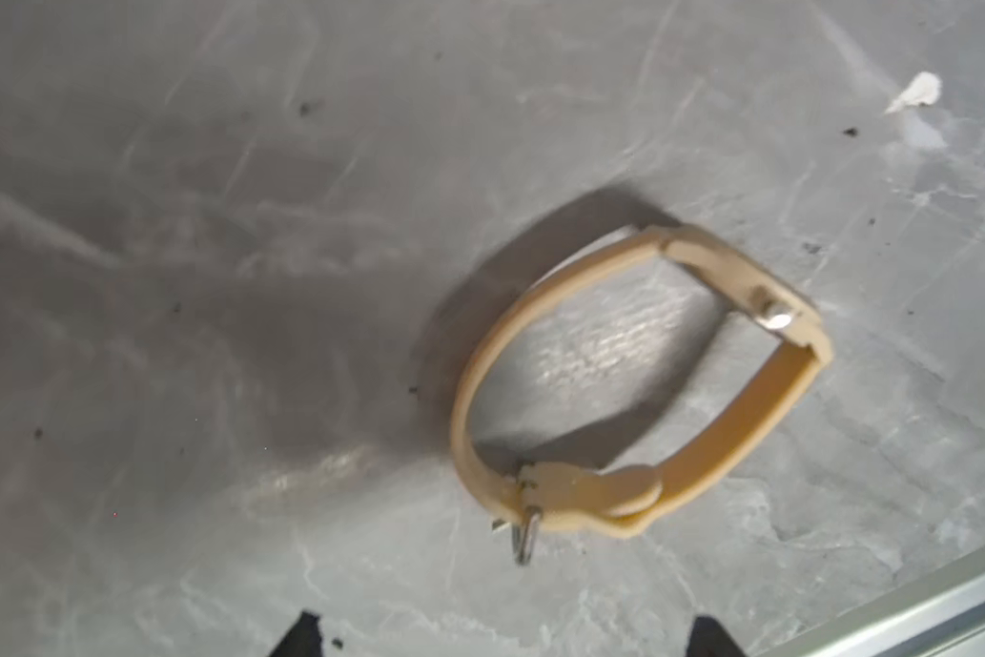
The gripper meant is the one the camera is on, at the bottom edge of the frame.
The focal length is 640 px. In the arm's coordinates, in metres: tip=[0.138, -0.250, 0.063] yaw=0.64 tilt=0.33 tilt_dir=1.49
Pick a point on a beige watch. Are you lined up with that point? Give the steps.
Beige watch: at (553, 498)
Going straight down, the gripper lands at: (467, 500)
Error right in the image ≈ 0.017 m
Error up in the image ≈ 0.002 m
Image right, in the arm's axes = (cos(yaw), sin(yaw)) = (cos(0.64), sin(0.64)) = (0.802, 0.597)
Image up, in the arm's axes = (-sin(yaw), cos(yaw)) = (-0.597, 0.802)
Move = error right × image right + error up × image up = 0.017 × (0.802, 0.597) + 0.002 × (-0.597, 0.802) = (0.012, 0.012) m
Target = tip + move = (0.138, -0.250) + (0.012, 0.012) = (0.150, -0.238) m
Length of the move = √(0.012² + 0.012²) = 0.017 m
Lined up (within 0.02 m)? 0.017 < 0.02, so yes
